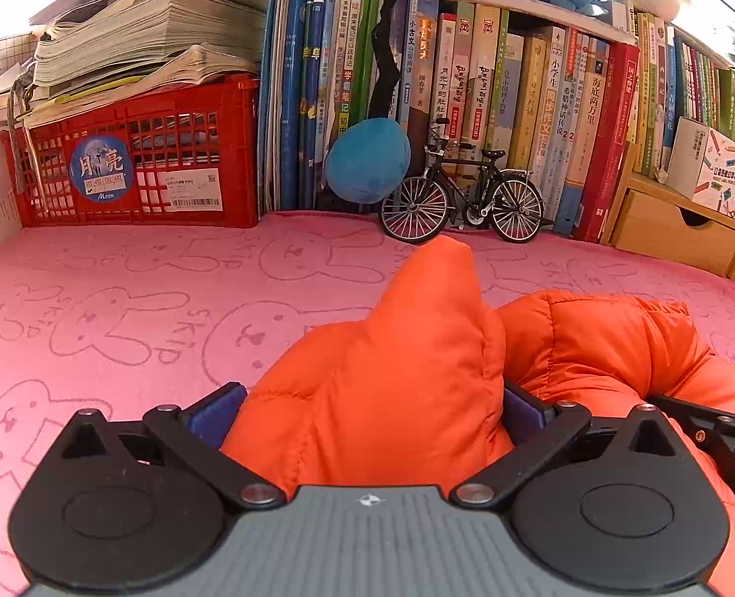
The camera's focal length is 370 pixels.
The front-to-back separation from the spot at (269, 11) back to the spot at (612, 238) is 11.3 cm.
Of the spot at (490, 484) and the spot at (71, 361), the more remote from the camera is the spot at (71, 361).
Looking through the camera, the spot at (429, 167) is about 31.0 cm away.
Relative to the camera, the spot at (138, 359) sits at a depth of 17.9 cm.
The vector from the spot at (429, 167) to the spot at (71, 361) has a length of 31.7 cm.
